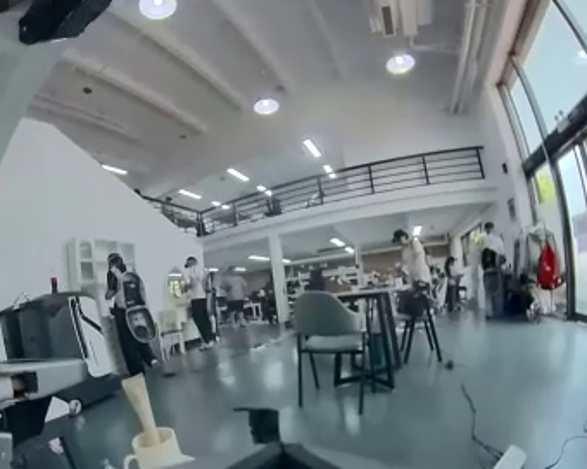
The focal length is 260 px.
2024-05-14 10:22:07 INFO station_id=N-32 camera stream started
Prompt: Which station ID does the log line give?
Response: The log line gives the station ID as N-32.

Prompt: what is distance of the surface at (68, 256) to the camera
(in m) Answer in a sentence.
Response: I'd estimate 2.71 m.

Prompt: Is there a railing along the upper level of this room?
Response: Yes, a dark railing runs along the upper level.

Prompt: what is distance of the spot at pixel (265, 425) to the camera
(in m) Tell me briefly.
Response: Estimated at 0.28 m.

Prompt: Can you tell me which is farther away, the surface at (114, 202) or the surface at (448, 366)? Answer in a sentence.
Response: The surface at (114, 202) lies farther out.

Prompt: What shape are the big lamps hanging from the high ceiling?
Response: The big ceiling lamps are round.

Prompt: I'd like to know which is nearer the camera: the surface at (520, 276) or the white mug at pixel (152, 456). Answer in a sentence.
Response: The white mug at pixel (152, 456) is nearer.

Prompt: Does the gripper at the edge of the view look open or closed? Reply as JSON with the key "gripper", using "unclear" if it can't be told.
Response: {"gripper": "unclear"}

